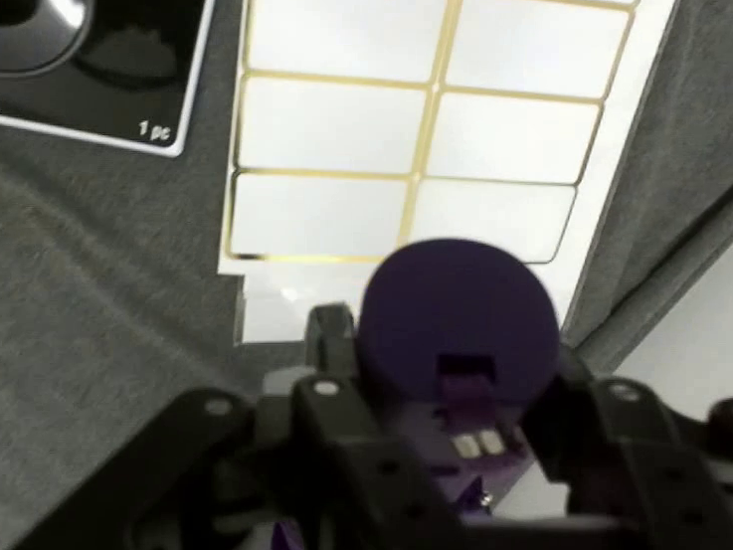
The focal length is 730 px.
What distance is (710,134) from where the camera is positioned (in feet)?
1.507

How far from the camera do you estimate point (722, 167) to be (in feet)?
1.555

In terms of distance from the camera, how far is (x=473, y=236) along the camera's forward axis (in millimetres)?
445

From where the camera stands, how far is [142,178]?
1.199ft

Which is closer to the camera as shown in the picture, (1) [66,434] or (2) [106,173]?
(2) [106,173]

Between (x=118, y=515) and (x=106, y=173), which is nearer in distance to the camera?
(x=118, y=515)

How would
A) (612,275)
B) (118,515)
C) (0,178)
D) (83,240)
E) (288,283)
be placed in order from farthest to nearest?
(612,275) → (288,283) → (83,240) → (0,178) → (118,515)

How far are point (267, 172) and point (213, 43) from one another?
0.072m

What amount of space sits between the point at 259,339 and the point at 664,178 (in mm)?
267

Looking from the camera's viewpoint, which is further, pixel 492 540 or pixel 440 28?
pixel 440 28

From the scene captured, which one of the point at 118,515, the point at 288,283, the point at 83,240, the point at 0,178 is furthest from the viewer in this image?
the point at 288,283

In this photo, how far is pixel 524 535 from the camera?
0.096m

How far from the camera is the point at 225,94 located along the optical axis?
358 millimetres

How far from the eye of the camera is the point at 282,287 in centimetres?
42.2

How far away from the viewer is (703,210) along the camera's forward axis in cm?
48.6

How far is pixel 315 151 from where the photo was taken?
15.24 inches

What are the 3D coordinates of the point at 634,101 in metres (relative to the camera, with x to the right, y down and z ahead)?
(0.151, -0.099, 0.432)

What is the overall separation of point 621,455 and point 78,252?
32.9cm

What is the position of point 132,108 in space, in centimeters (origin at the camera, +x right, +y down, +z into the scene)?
(-11.1, -7.9, 34.0)

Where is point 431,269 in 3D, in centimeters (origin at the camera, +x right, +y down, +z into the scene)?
(1.3, -0.1, 15.2)

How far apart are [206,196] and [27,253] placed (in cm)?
9.7

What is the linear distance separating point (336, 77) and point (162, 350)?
7.25 inches

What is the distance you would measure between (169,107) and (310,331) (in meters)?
0.225
